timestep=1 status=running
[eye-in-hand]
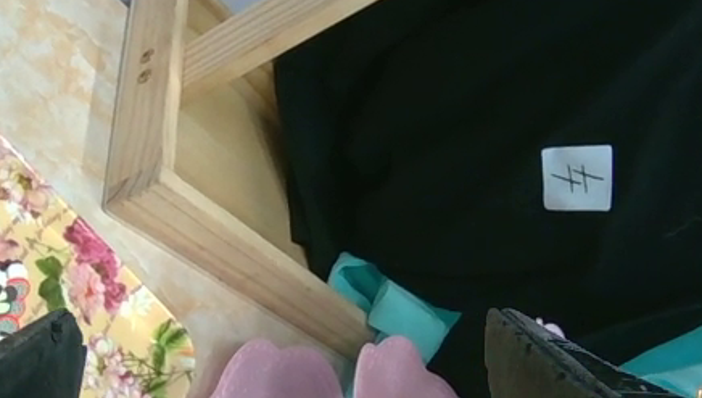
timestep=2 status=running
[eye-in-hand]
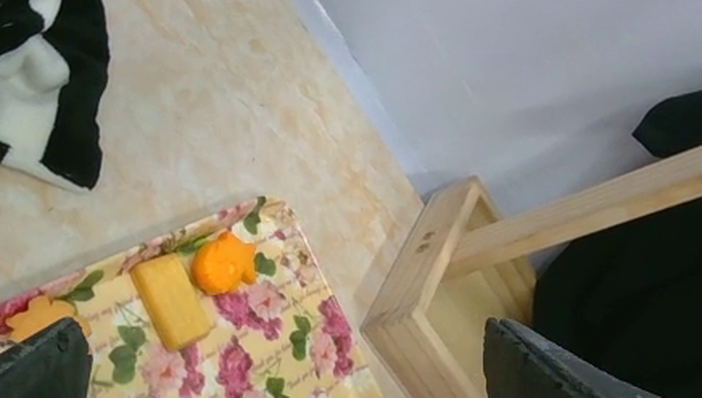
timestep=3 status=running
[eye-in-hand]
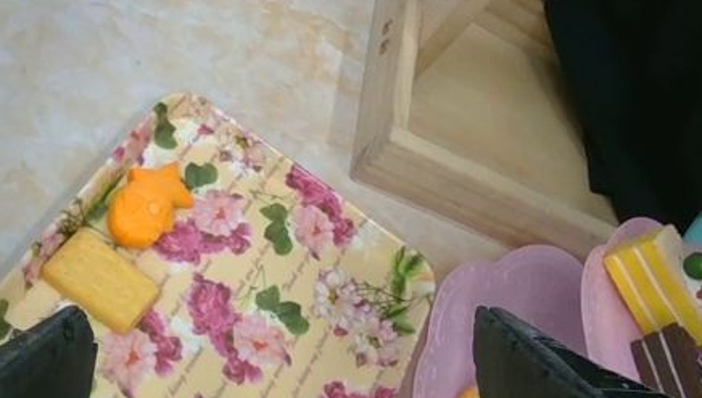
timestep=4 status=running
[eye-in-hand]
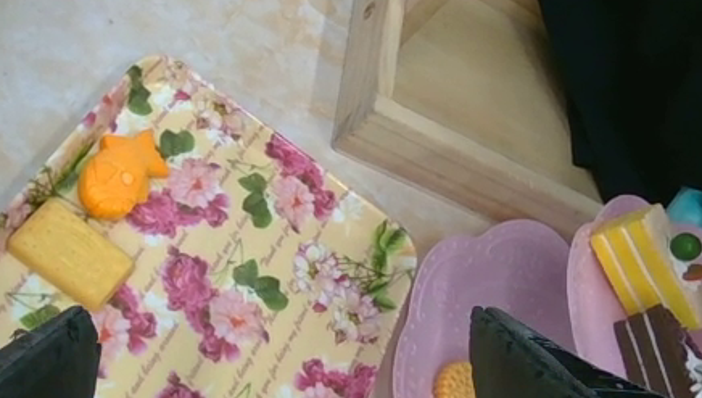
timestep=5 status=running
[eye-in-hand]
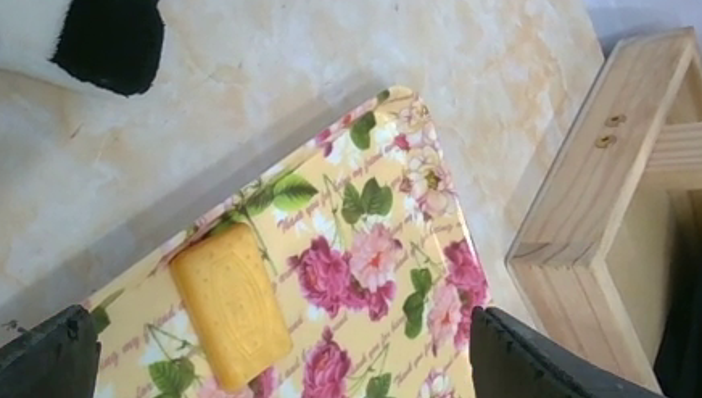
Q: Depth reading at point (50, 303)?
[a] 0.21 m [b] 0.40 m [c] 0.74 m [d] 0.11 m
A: [a] 0.21 m
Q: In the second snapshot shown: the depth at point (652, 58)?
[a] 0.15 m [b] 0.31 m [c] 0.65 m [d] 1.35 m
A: [c] 0.65 m
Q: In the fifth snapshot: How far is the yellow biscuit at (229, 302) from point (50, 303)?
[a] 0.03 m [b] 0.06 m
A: [b] 0.06 m
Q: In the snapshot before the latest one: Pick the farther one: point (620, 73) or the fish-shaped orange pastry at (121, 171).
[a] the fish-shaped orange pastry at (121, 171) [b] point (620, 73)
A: [b] point (620, 73)
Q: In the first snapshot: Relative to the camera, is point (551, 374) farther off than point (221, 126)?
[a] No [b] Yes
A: [a] No
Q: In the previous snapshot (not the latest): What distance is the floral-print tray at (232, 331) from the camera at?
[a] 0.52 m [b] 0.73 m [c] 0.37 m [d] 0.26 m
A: [c] 0.37 m
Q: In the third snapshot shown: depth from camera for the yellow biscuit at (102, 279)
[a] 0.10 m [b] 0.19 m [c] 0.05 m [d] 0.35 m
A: [d] 0.35 m
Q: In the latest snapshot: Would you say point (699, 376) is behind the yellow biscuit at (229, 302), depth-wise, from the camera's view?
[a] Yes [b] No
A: [a] Yes
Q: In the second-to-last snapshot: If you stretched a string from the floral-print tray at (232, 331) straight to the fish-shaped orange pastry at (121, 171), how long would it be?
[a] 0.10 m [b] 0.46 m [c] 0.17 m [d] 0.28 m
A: [a] 0.10 m
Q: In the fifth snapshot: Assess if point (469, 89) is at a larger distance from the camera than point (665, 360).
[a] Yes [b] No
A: [b] No
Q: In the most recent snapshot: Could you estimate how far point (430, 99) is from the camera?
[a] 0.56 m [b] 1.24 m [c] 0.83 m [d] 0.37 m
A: [d] 0.37 m
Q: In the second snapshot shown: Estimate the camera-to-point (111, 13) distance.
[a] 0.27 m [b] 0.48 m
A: [b] 0.48 m
